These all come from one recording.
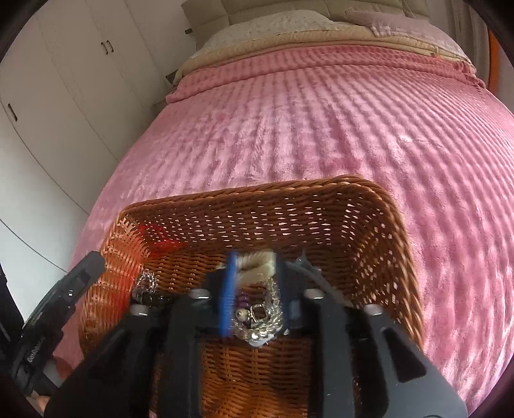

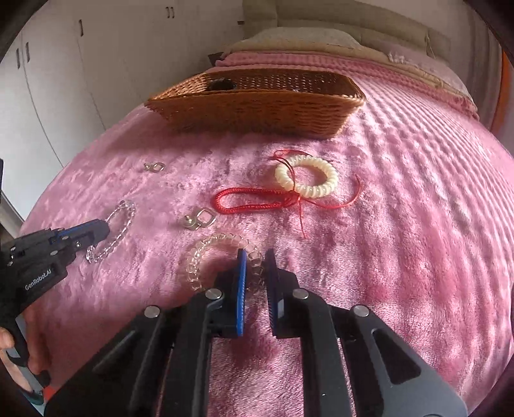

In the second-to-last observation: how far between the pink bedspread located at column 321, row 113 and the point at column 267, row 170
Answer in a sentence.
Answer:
They're about 0.171 metres apart.
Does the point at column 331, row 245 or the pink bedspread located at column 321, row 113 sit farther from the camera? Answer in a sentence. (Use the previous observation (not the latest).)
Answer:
The pink bedspread located at column 321, row 113 is the farther one.
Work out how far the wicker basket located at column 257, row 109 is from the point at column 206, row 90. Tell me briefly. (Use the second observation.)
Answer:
Straight line: 0.127 metres.
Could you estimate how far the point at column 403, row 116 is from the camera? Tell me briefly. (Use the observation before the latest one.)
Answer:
Maybe 0.258 metres.
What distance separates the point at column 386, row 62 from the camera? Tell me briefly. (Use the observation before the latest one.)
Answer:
0.448 metres.
